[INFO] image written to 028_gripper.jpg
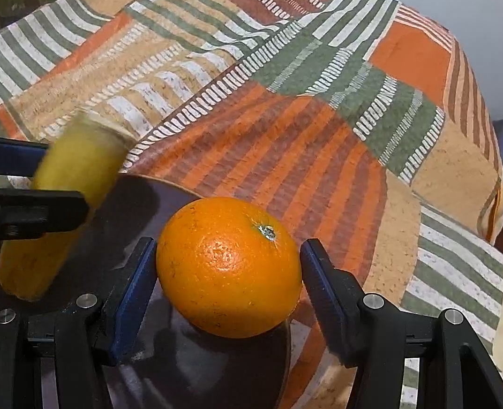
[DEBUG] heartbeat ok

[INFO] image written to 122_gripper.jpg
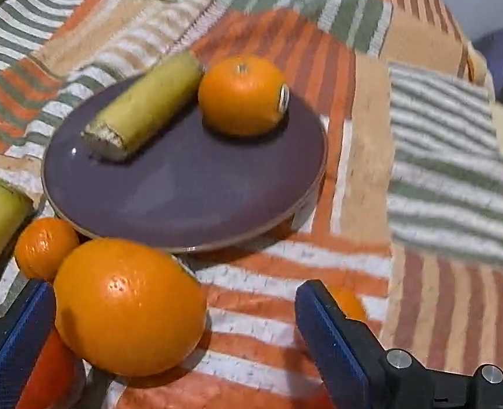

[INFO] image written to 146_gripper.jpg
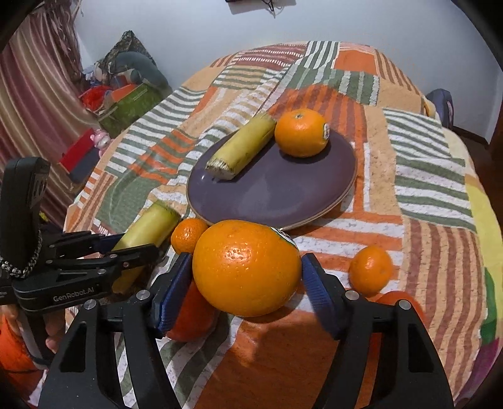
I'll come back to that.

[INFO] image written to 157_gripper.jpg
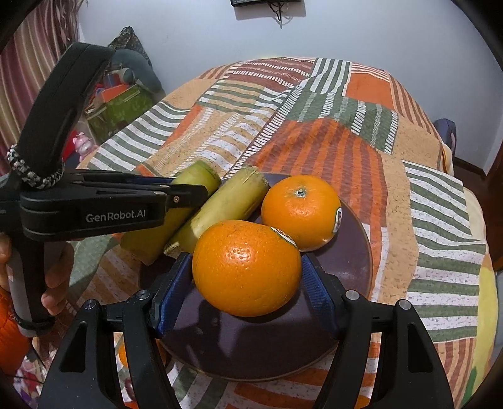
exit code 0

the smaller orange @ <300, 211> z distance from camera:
130 millimetres
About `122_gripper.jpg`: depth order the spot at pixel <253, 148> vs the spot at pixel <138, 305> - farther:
the spot at pixel <253, 148>
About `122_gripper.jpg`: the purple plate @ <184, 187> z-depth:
223 millimetres
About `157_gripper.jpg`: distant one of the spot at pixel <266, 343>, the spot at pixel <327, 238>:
the spot at pixel <327, 238>
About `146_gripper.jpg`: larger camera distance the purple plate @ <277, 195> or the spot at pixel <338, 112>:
the spot at pixel <338, 112>
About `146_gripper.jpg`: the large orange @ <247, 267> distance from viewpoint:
90 millimetres
